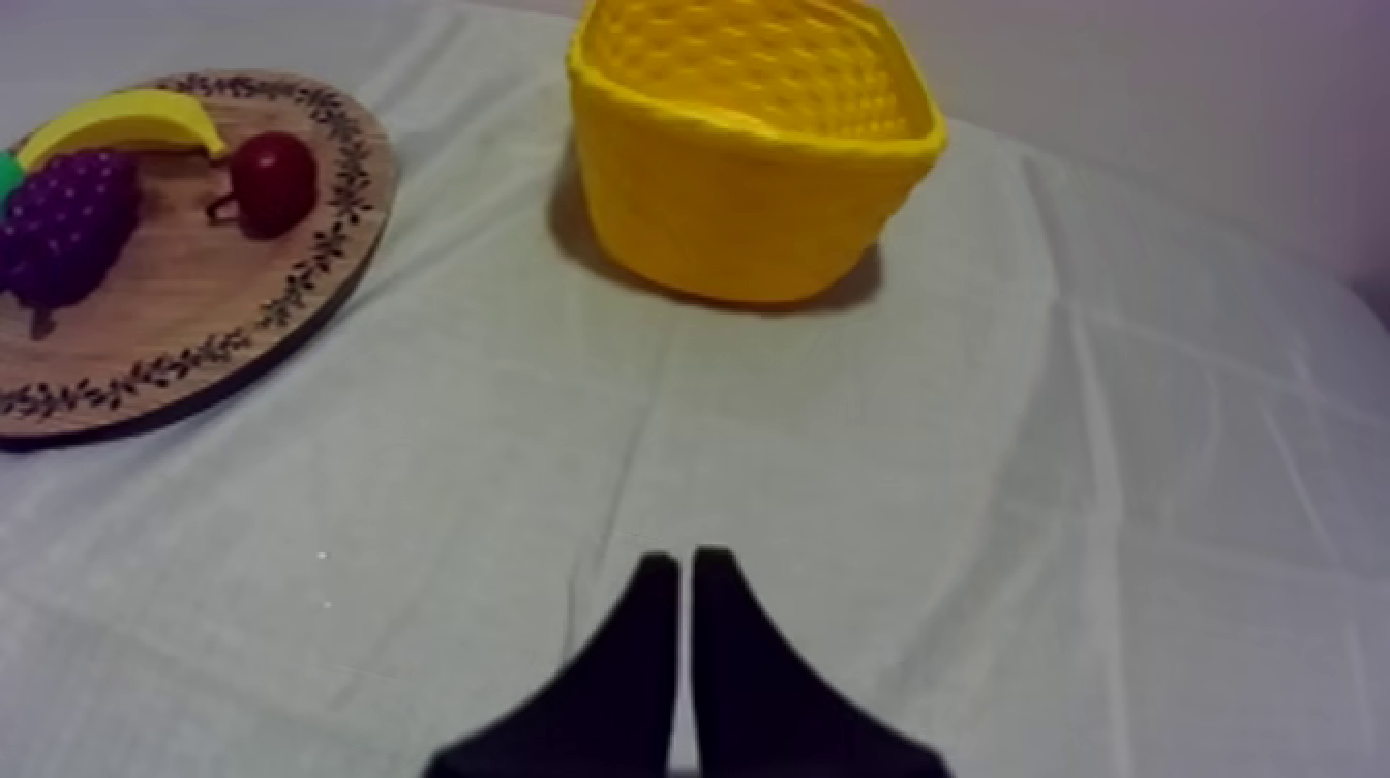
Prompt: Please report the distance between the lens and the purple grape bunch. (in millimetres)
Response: I'd say 277 mm.

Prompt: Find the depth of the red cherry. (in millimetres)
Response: Close to 333 mm.

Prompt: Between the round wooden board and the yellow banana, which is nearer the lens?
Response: The nearer one is the round wooden board.

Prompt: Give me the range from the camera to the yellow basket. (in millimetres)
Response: Estimated at 310 mm.

